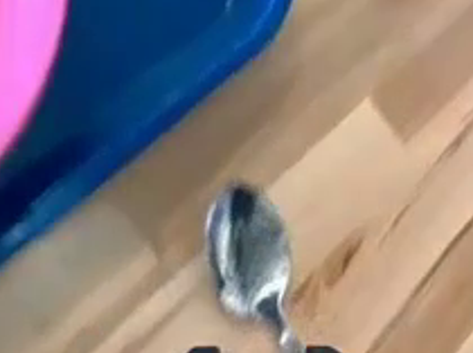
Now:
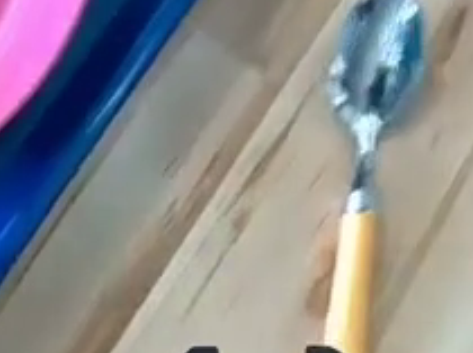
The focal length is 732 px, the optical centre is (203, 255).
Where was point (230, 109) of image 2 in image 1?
[119, 285]
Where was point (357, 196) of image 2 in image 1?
out of view
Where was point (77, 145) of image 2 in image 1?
out of view
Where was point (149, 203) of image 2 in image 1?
out of view
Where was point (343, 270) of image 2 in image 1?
out of view
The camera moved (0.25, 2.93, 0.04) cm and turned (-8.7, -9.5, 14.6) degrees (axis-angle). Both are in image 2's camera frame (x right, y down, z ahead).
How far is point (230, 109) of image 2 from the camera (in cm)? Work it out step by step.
Match in image 1: (119, 285)
Lens distortion: small
Corrected for the turn = (119, 285) rotated by (8.7, 9.5, -14.6) degrees = (236, 179)
Parallax in y = 179 − 109 = 70 px
Pixels from centre = 179 − 255 = -76 px
Depth = (focal length × move down − pixels from centre × move ahead) / parallax = (732 × 2.93 − (-76) × 0.04) / 70 = (2144.76 − (-3.04)) / 70 = 2147.8 / 70 = 30.7 cm
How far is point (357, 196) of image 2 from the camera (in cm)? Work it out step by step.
Match in image 1: out of view, so can't triangulate
Estimated depth ≈ 31.5 cm
